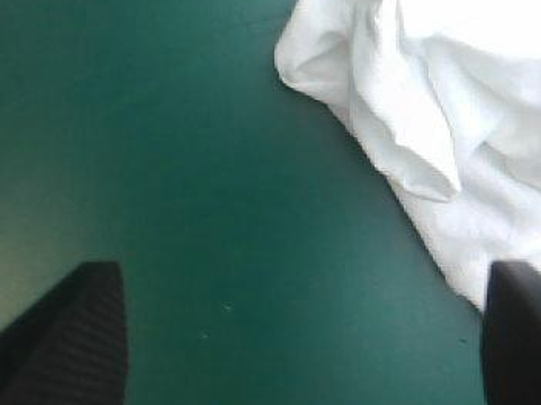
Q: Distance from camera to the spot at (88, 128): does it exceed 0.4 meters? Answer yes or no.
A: No
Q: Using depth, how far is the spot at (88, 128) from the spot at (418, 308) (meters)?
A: ~0.140 meters
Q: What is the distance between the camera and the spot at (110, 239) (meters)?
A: ~0.291 meters
